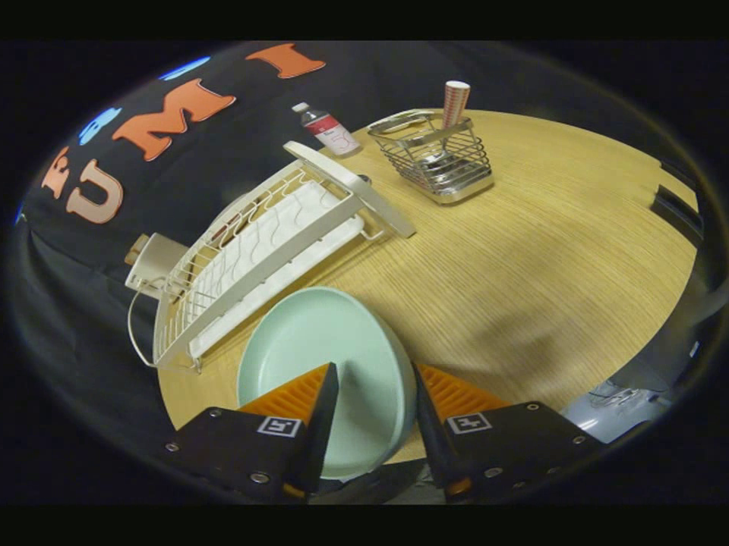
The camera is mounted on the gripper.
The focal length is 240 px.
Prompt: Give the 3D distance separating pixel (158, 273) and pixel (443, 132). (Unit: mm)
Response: Approx. 683 millimeters.

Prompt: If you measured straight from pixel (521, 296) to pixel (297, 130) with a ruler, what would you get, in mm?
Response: Approx. 704 millimeters.

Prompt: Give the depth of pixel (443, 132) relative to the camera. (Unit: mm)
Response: Approx. 188 millimeters.

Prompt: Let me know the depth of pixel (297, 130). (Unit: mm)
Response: Approx. 588 millimeters.

